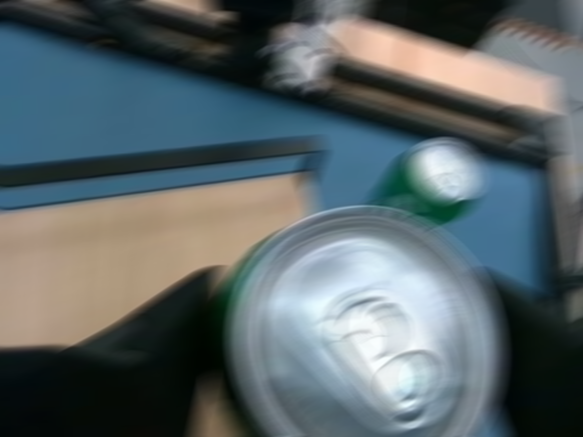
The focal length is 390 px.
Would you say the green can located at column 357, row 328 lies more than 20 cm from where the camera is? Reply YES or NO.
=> NO
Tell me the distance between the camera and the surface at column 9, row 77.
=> 41.2 cm
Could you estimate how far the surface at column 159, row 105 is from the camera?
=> 42.7 cm
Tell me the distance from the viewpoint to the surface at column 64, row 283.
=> 18.7 cm
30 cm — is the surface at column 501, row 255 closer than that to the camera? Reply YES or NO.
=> NO
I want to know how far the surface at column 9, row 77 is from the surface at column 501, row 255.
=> 54.3 cm
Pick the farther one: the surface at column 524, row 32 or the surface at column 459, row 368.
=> the surface at column 524, row 32
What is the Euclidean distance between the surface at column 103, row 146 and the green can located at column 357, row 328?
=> 38.2 cm
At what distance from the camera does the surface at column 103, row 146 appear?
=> 39.5 cm
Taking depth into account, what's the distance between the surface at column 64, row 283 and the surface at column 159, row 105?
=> 28.6 cm
